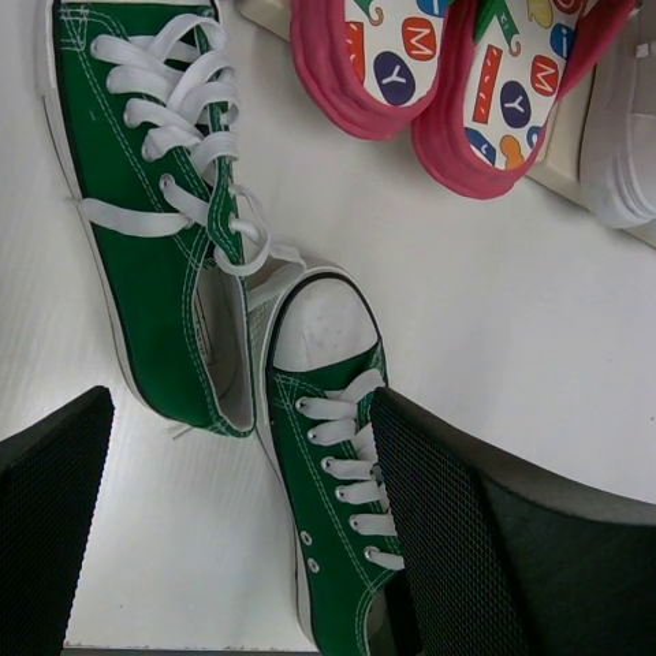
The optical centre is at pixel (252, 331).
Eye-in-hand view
so where's the white shoe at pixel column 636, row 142 relative to the camera? x, y, z please, in mm, axes x right, y down, z forward.
(248, -122, 343)
Relative to the point where the closed fingertips meet, find the position of the green sneaker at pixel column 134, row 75 along the camera axes x right, y down, z forward. Give the answer in mm.
(-48, -128, 80)
